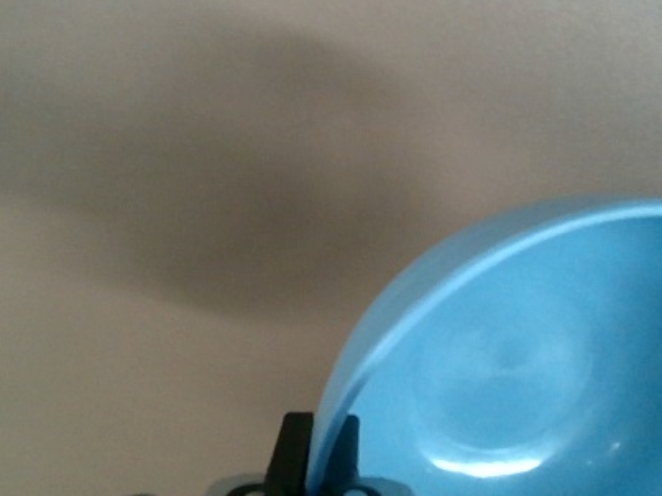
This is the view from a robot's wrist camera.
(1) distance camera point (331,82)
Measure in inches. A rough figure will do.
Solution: 10 in
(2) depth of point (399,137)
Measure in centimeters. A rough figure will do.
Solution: 28 cm
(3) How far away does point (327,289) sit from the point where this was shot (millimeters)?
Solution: 312 mm
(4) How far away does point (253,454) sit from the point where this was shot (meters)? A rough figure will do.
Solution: 0.36 m
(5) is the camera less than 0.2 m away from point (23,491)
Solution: nope
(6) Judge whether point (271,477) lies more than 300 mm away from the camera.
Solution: nope
